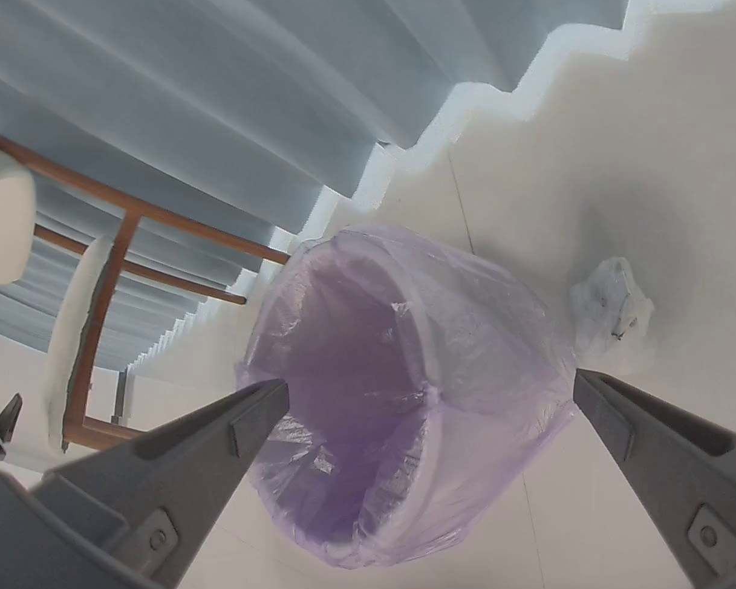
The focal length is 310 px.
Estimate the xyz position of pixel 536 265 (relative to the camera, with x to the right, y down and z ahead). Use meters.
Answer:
(0.201, -0.029, 0.339)

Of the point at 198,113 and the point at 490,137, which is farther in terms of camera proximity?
the point at 198,113

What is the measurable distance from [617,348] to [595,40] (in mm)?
463

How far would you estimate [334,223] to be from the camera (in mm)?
694

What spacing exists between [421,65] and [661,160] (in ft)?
1.298

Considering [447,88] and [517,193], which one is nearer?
[517,193]

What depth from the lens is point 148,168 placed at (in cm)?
61.8

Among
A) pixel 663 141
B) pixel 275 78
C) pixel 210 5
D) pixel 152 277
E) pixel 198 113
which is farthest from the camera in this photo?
pixel 152 277

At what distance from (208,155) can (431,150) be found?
0.444m

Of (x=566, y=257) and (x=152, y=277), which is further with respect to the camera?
(x=152, y=277)

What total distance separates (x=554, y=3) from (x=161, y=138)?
737mm

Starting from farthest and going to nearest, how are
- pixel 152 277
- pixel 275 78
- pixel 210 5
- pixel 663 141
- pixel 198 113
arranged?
pixel 152 277
pixel 198 113
pixel 275 78
pixel 210 5
pixel 663 141

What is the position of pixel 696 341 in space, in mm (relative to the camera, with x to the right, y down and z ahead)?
(300, 63, 196)

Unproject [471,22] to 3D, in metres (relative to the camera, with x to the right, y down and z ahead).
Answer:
(0.122, -0.355, 0.296)

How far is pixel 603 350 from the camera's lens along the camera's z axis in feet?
0.791

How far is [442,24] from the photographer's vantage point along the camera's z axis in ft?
1.094

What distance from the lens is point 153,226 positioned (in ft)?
2.337

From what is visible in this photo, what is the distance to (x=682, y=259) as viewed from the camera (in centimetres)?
21.3

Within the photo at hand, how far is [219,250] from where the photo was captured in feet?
2.600

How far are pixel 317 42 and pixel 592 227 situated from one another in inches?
16.97

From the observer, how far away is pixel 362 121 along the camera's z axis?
0.548 m

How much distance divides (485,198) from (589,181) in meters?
0.151

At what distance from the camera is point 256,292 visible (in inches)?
35.41
